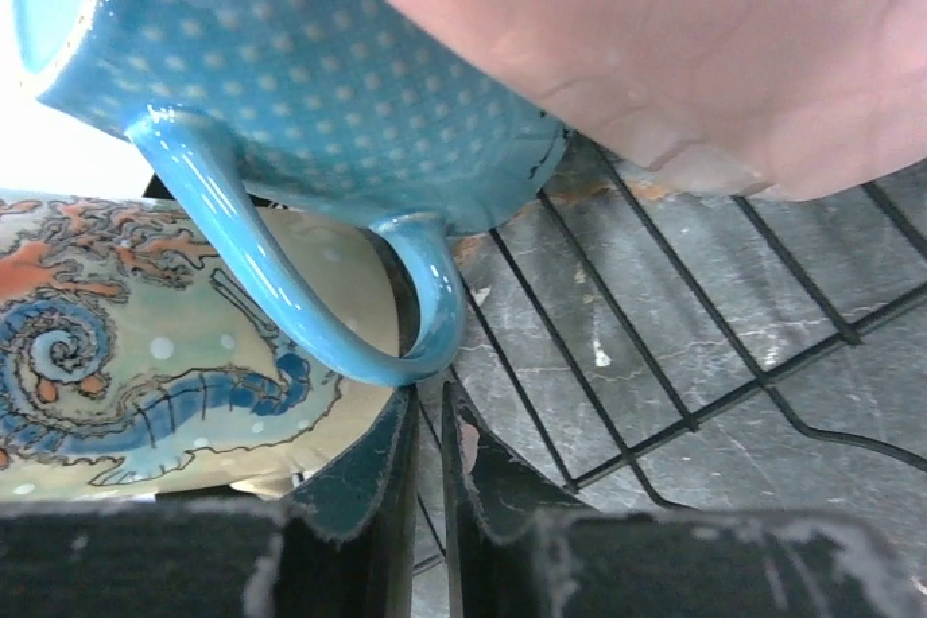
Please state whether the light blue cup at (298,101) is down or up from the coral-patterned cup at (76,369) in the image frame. up
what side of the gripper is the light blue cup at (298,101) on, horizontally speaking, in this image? left
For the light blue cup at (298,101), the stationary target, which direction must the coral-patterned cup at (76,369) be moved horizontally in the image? right
